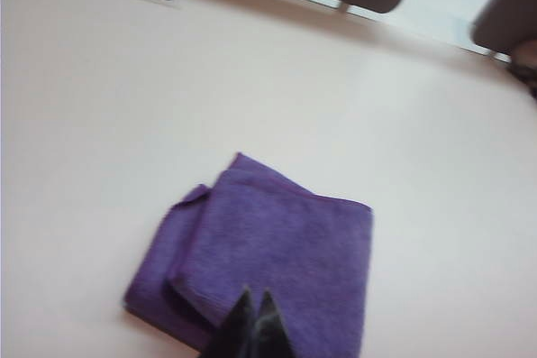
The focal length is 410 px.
The straight-line distance between the gripper tips and the cloth at (270,253) is 218 mm.
